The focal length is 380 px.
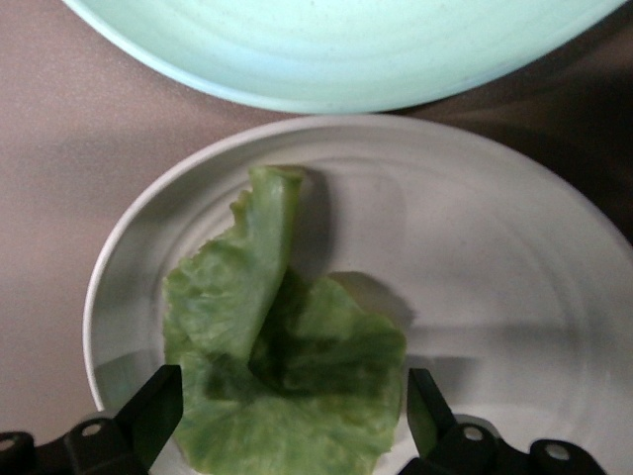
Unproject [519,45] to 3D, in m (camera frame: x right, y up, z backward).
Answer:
(0.048, 0.047, -0.091)

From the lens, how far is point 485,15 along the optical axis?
9.8cm

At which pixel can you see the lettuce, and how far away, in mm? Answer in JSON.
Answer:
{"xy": [288, 387], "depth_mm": 146}

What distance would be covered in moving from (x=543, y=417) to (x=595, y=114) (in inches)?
4.19

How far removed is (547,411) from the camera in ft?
0.457

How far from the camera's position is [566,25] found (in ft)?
0.281

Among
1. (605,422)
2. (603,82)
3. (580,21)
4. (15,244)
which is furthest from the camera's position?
(15,244)

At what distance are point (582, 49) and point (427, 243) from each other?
6.9 centimetres

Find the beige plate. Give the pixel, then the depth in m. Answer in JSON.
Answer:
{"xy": [495, 257], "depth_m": 0.125}

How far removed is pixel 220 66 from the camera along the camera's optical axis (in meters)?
0.104

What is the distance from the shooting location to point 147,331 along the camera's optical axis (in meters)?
0.152

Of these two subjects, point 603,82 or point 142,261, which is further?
point 142,261

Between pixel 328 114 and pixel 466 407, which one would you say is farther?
pixel 466 407

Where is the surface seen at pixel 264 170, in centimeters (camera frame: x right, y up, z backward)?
(-1.7, 2.1, -11.6)

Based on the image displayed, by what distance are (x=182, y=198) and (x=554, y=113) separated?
0.117m

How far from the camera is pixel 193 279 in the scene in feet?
0.432

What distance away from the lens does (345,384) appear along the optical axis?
0.144m

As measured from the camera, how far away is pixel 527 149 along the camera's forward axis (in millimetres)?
117

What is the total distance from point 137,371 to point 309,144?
0.381ft
